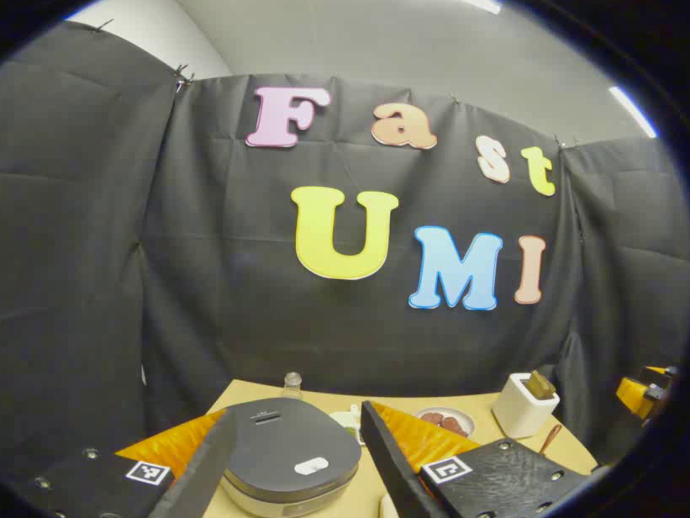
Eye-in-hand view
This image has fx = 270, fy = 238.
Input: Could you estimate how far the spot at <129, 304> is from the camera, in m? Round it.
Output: approximately 0.67m
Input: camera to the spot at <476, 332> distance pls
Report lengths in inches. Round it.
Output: approximately 36in
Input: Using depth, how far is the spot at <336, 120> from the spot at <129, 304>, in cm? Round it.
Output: approximately 107cm
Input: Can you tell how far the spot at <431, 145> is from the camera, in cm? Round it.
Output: approximately 92cm
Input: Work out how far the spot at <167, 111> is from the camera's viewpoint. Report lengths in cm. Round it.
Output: approximately 78cm
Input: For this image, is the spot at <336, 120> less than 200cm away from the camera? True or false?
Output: true
